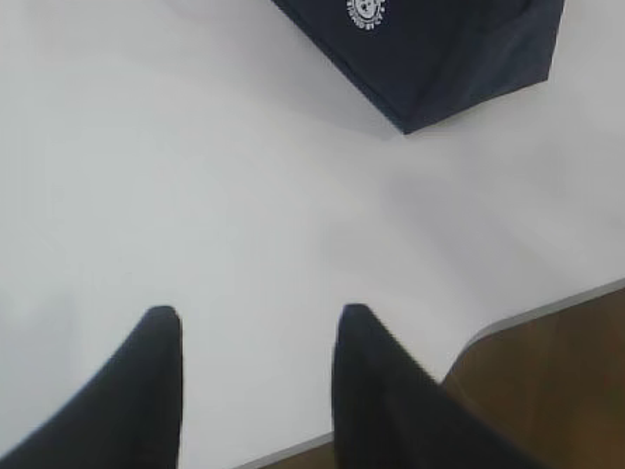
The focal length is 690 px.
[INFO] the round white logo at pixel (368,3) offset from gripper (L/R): right: 7.2 centimetres
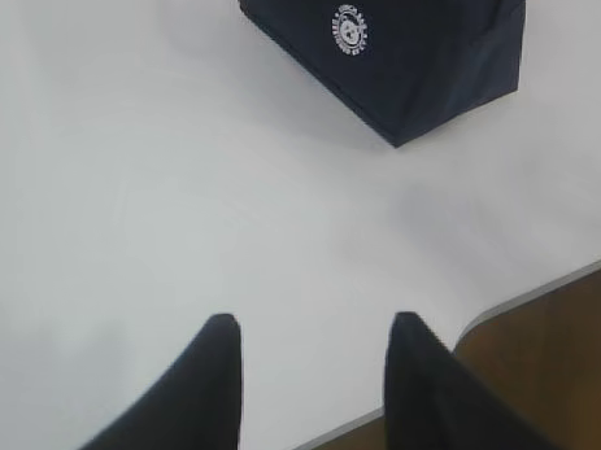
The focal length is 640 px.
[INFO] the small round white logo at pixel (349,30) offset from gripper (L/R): right: 2.8 centimetres
